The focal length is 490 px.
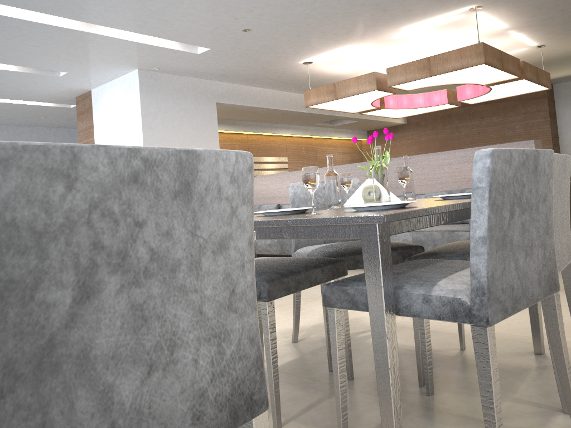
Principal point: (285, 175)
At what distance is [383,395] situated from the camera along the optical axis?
1.13m

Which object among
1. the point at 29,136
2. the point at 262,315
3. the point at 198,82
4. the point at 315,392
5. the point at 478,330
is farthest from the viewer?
the point at 29,136

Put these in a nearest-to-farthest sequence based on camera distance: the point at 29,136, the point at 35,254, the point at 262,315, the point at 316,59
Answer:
the point at 35,254
the point at 262,315
the point at 316,59
the point at 29,136

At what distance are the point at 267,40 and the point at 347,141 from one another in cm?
644

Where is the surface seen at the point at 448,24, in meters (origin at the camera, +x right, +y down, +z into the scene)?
(1.84, -1.71, 5.59)

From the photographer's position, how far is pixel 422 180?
15.7 feet

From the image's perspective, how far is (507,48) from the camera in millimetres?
6787

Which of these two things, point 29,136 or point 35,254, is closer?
point 35,254

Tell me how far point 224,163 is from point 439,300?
2.31 ft

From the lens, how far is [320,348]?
7.30 ft

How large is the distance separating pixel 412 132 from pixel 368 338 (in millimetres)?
9476

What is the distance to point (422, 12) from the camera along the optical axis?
16.8 ft

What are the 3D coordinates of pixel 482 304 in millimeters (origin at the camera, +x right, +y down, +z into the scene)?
(419, 275, 1051)

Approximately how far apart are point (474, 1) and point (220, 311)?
5.11m

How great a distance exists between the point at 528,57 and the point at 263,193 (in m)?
4.53

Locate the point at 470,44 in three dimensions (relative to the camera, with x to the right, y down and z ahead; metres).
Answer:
(2.42, -1.71, 6.45)

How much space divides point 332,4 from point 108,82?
3.62 m

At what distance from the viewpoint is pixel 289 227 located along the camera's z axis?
1334mm

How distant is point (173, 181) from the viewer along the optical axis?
0.59 m

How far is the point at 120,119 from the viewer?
21.8ft

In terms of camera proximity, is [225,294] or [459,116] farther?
[459,116]

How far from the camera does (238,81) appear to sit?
7.42m

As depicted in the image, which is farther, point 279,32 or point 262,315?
point 279,32
